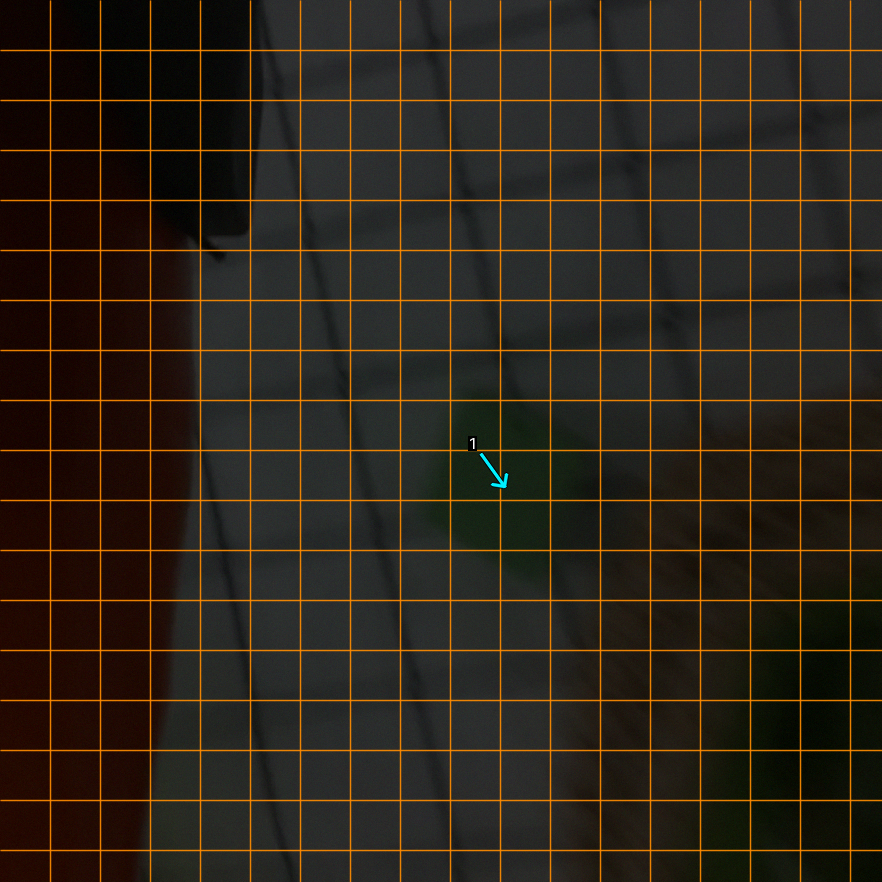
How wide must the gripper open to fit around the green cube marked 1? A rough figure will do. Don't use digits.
Four centimetres.
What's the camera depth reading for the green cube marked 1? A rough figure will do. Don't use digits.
Twenty-seven centimetres.
